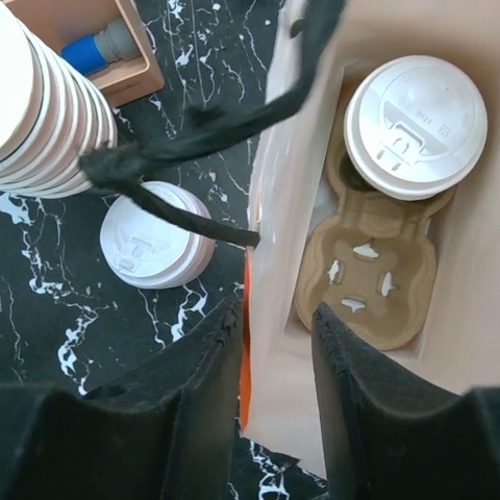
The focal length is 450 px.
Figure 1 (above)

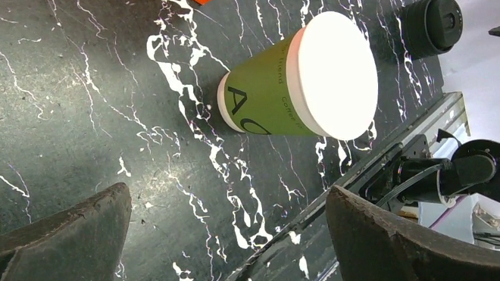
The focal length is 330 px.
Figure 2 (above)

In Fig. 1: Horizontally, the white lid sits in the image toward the right.
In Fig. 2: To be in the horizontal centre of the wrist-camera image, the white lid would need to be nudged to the left.
